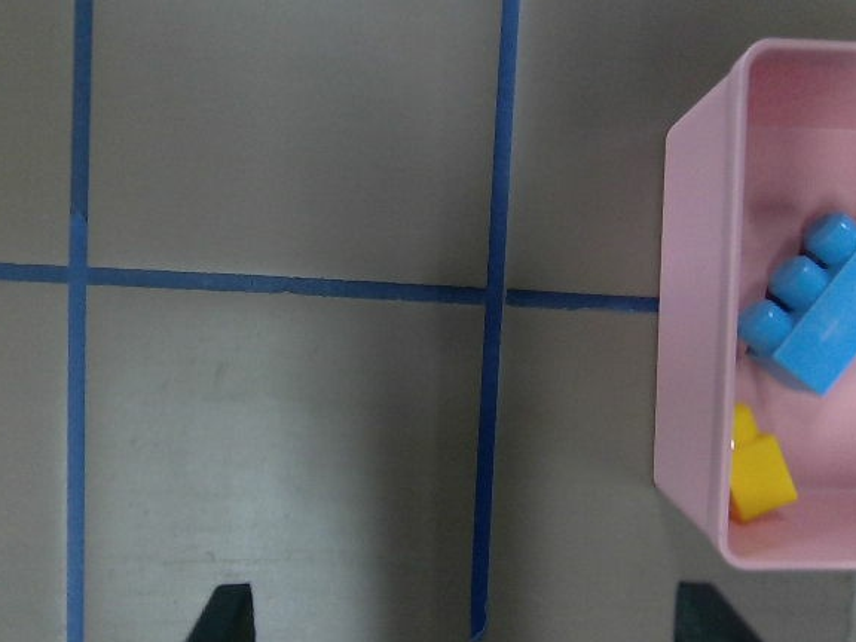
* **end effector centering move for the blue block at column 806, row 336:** Right by 21.2 cm; up by 3.7 cm
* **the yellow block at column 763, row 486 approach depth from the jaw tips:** 23.4 cm
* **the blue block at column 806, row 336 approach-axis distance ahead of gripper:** 24.7 cm
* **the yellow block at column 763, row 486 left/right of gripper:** Right
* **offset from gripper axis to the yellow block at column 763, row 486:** Right by 18.6 cm; down by 4.9 cm
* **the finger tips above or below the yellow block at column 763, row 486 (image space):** Below
